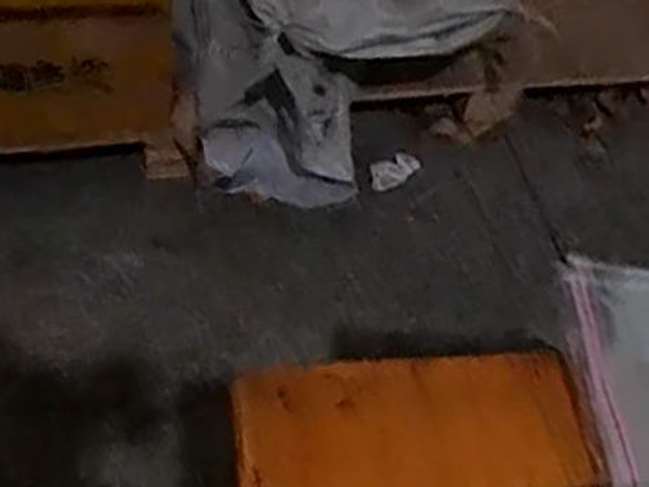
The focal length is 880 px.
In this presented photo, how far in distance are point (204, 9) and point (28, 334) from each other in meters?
0.602

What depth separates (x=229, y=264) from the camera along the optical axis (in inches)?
63.88

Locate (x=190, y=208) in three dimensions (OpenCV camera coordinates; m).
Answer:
(-0.237, -0.061, 1.547)

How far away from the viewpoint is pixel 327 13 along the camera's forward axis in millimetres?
1355

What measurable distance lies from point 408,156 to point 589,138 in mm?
402

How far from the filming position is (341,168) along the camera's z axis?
5.107 ft

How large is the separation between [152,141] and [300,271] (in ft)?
1.284

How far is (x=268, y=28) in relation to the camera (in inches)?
53.31

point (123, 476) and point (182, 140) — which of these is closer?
point (123, 476)

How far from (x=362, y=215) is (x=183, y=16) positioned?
48.4cm

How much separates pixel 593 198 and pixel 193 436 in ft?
3.446

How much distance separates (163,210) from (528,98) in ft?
2.256

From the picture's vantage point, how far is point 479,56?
155.6cm

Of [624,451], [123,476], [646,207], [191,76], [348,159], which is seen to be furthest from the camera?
[646,207]

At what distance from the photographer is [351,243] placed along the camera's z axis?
5.426ft

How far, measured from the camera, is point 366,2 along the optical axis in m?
1.399

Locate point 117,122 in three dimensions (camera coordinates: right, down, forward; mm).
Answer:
(-337, -198, 1422)

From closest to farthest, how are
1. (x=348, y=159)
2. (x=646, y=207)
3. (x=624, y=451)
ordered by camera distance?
(x=624, y=451), (x=348, y=159), (x=646, y=207)

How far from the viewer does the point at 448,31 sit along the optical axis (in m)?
1.451

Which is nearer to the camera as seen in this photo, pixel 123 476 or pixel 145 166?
pixel 123 476

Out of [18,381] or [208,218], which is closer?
[18,381]

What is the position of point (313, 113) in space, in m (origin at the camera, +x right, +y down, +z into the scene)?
(-0.022, -0.212, 1.474)

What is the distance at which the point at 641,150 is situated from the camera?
6.098 feet
